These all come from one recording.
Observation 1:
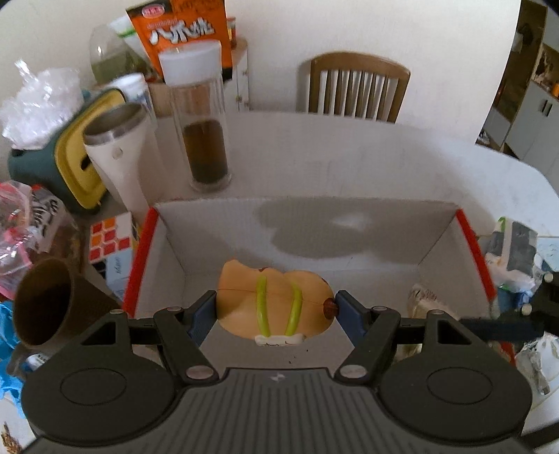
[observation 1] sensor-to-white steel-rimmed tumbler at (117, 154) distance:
238 millimetres
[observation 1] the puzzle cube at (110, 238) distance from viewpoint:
238 millimetres
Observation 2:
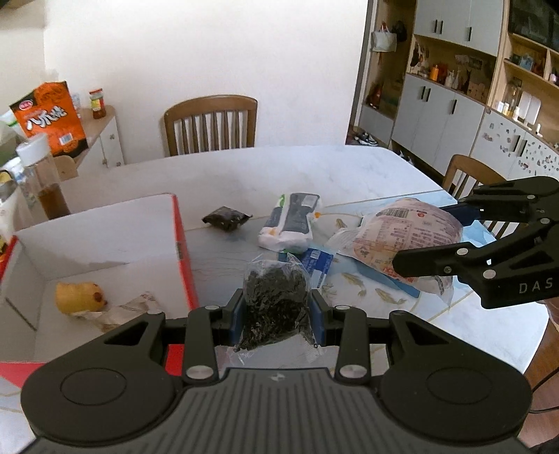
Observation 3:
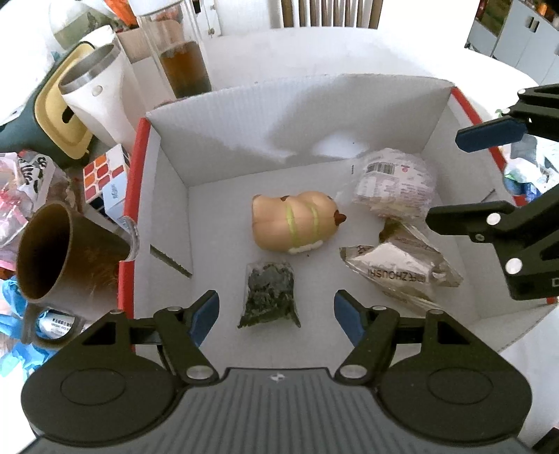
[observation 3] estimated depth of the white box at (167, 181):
211 millimetres
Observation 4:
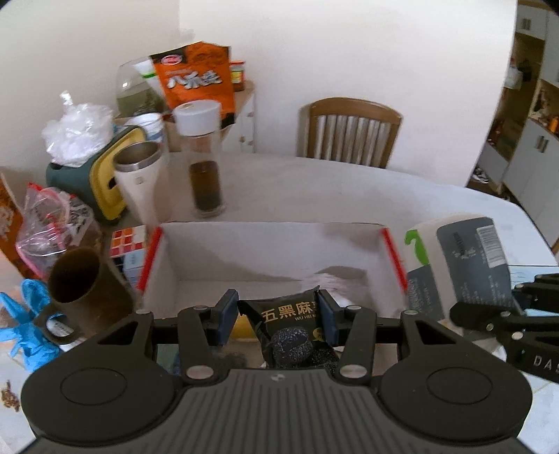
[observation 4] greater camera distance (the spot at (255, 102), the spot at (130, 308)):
The spot at (255, 102)
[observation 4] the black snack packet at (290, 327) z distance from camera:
127 millimetres
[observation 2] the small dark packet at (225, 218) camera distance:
416 millimetres
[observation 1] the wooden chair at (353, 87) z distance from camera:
956 millimetres
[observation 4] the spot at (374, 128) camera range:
1107 millimetres
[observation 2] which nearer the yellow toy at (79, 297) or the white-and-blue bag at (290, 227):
The yellow toy
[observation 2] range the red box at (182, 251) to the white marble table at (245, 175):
355 millimetres
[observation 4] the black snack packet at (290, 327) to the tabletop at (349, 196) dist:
450 millimetres
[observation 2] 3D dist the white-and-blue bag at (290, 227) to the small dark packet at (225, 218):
107 millimetres
